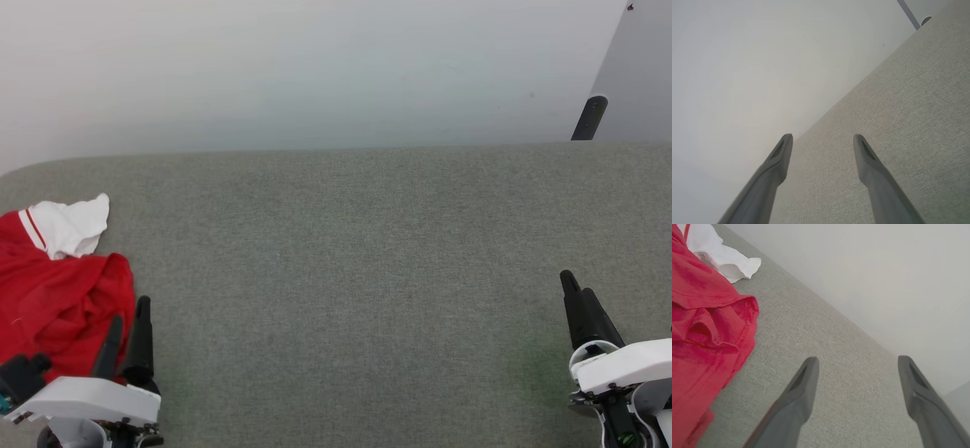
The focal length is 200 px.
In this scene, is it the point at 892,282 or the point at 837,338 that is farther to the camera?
the point at 892,282

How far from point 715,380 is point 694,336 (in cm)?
4.2

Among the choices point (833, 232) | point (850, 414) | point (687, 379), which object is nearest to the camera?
point (687, 379)

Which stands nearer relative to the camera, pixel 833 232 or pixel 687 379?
pixel 687 379

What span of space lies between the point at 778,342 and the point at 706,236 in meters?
0.172

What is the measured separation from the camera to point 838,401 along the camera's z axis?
25.1 centimetres

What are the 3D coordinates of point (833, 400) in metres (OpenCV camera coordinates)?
(0.016, 0.078, 0.248)

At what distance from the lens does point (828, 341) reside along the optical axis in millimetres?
321

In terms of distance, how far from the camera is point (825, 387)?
0.255m

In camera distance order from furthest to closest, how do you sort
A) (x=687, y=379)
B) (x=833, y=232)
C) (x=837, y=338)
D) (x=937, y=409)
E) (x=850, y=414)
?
(x=833, y=232), (x=837, y=338), (x=850, y=414), (x=687, y=379), (x=937, y=409)

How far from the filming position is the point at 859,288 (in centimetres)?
57.3

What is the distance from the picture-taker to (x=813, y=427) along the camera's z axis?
8.43 inches

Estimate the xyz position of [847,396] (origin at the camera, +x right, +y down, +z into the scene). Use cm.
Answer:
(3.5, 7.9, 26.3)

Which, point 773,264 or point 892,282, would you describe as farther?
point 892,282

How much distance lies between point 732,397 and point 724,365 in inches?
1.15

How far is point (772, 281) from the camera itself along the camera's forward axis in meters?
0.355

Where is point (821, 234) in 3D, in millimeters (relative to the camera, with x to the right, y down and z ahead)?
(0, -262, 512)

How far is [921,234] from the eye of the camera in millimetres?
469

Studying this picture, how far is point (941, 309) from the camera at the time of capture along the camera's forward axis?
0.570 m

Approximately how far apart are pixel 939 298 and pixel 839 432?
520 millimetres

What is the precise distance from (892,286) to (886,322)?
0.123 metres

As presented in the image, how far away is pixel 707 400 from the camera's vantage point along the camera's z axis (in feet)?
0.525

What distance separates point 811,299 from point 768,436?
1.112 feet
